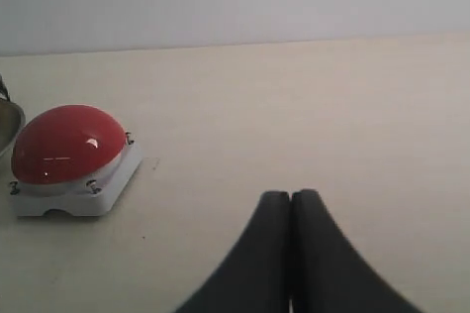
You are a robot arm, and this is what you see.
Compute the depth of the red button near (x=70, y=140) in camera coordinates.
A: 7 in B: 15 in
B
From the jaws, how far left or right is the red button near (x=70, y=140)?
A: left by 7 in B: right by 7 in
A
